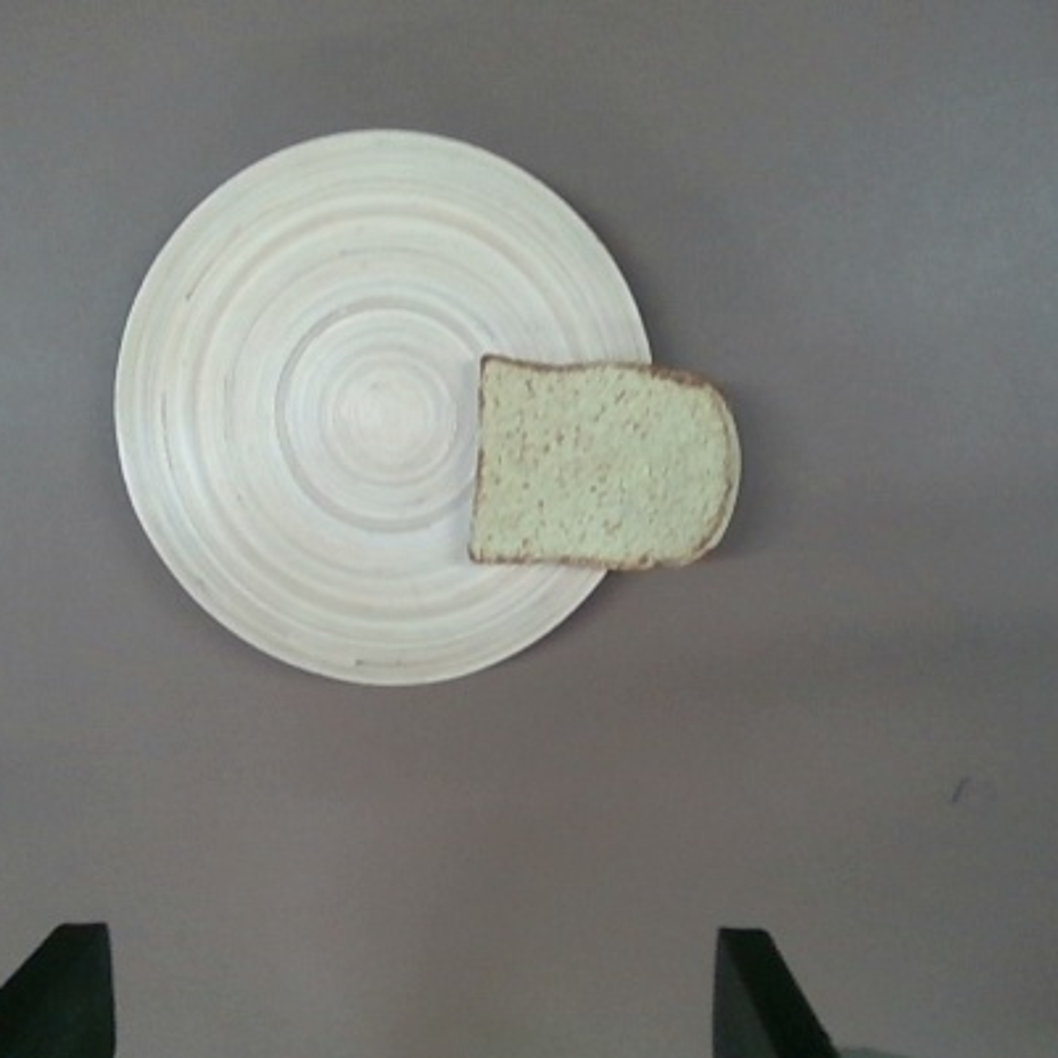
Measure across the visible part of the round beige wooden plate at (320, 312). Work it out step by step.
True size ≈ 30.8 cm
Edges: (314, 670), (432, 134)
Size in pixels = √((432 - 314)² + (670 - 134)²) = 549 px
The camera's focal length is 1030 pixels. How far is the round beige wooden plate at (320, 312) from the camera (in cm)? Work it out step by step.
Distance from the camera = focal length × true size / size in pixels = 1030 × 30.8 / 549 = 57.8 cm
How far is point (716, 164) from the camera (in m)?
0.57
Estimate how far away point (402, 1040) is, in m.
0.68
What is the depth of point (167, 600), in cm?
63.4
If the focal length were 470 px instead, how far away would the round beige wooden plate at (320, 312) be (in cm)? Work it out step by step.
Distance from the camera = focal length × true size / size in pixels = 470 × 30.8 / 549 = 26.4 cm
